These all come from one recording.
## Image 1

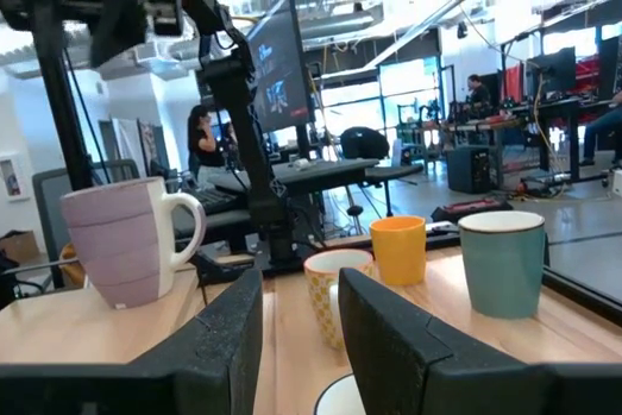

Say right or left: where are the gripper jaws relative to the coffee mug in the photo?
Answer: Right.
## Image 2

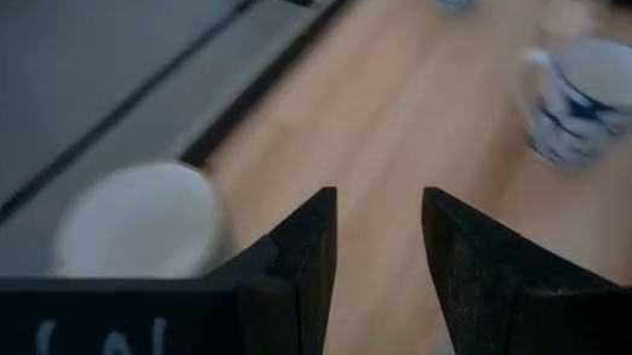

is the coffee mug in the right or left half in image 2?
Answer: Right.
